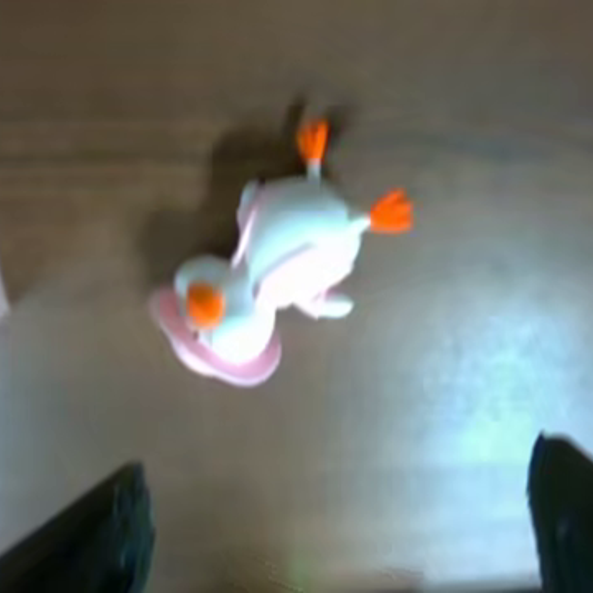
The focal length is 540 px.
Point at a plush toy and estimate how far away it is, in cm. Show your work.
Pixel: (224, 297)
Opposite edges: (192, 367), (342, 199)
Span in pixels = √((342 − 192)² + (367 − 199)²) = 225 px
Real span ≈ 10.3 cm
Depth = focal length × real span / span in pixels = 540 × 10.3 / 225 = 24.7 cm
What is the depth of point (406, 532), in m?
0.359
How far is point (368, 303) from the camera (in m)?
0.291
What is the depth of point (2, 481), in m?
0.325
